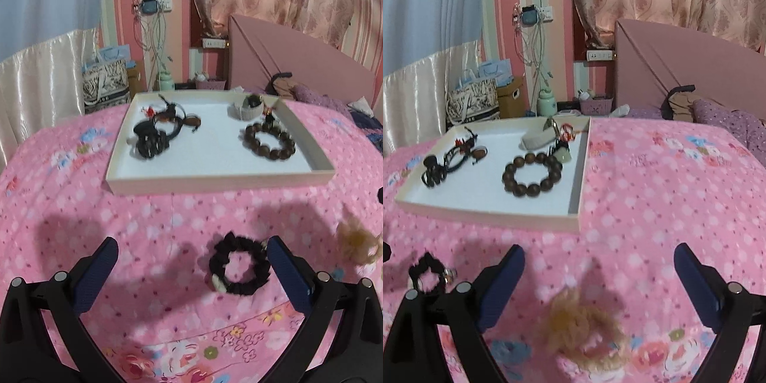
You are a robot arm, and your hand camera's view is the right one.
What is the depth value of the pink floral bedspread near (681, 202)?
around 9.9 in

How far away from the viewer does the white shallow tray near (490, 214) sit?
around 9.2 in

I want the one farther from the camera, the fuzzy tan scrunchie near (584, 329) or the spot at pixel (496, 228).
the spot at pixel (496, 228)

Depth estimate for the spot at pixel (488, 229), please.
around 10.0 in

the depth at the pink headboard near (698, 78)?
around 36.5 in

